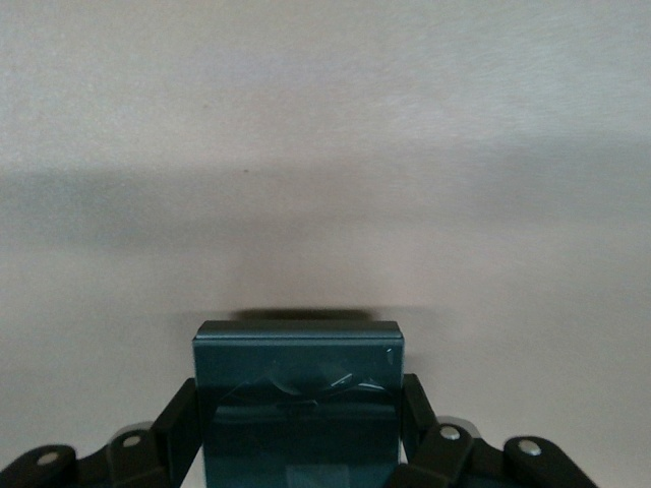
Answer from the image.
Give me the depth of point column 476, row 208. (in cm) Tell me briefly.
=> The estimated depth of point column 476, row 208 from the camera is 14.5 cm.
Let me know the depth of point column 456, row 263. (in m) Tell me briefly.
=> The z-distance from the camera to point column 456, row 263 is 0.150 m.
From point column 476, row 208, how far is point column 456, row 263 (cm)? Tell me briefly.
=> Point column 476, row 208 and point column 456, row 263 are 2.2 cm apart.
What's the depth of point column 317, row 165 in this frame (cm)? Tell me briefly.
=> In this image, the depth of point column 317, row 165 is roughly 14.0 cm.
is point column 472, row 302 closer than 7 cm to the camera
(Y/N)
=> N
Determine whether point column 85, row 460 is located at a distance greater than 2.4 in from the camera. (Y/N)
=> Y
